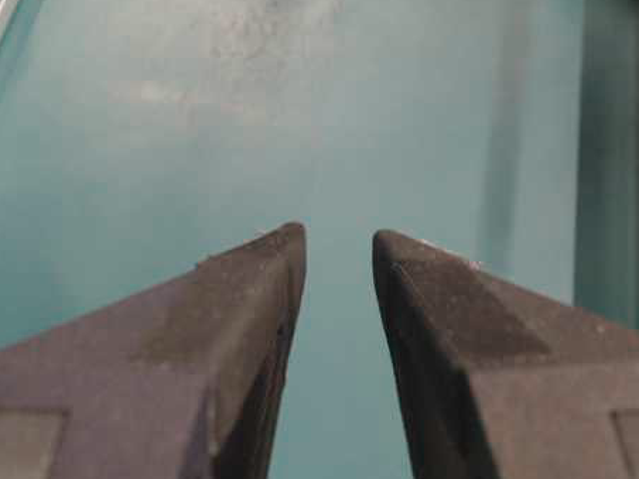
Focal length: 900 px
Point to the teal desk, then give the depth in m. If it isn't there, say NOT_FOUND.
(306, 91), 0.338m

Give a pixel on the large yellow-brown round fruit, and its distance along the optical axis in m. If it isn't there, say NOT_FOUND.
NOT_FOUND

